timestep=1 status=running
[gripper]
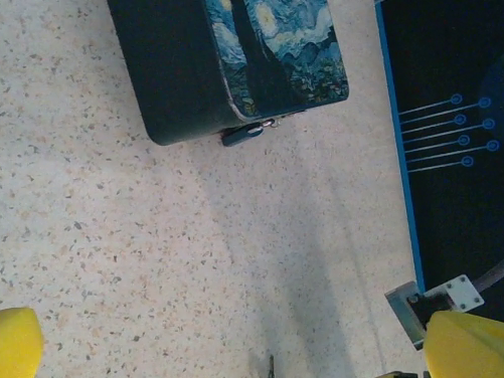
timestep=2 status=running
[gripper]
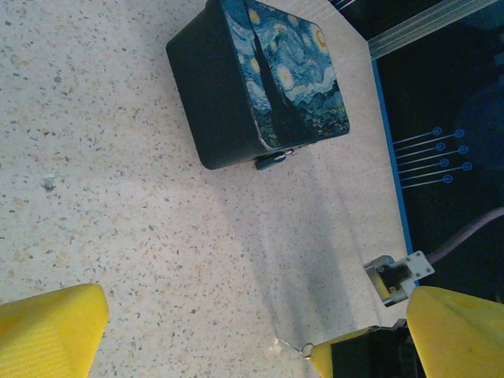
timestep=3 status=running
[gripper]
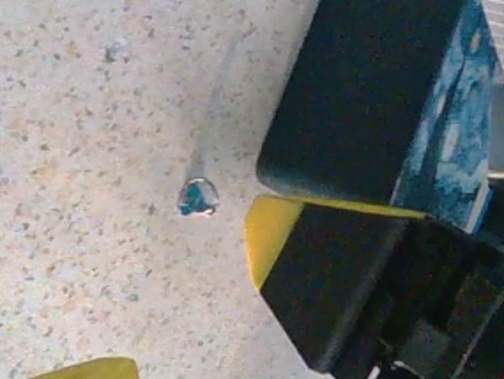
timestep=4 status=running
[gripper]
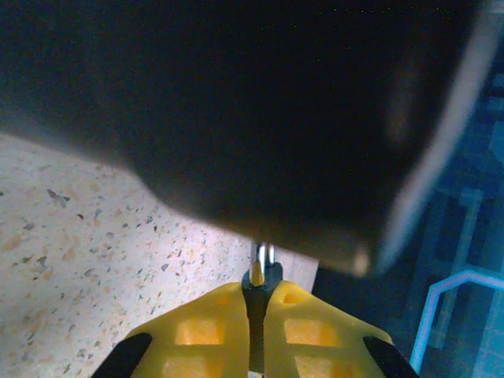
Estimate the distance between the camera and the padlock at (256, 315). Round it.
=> roughly 3 inches
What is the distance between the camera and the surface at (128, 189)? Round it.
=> roughly 4 inches
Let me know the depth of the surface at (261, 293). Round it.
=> roughly 3 inches
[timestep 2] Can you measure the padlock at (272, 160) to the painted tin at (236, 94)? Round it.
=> roughly 4 inches
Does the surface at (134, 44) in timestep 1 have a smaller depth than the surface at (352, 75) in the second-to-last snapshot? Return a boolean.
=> true
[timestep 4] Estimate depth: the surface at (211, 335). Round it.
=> roughly 3 inches
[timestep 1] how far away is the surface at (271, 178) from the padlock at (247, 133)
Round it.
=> roughly 3 inches
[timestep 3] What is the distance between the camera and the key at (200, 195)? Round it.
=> roughly 12 inches
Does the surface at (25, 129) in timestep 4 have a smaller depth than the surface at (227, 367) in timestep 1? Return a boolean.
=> true
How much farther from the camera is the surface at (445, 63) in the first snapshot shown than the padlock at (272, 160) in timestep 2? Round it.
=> 15 inches
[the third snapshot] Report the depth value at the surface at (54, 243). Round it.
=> roughly 10 inches
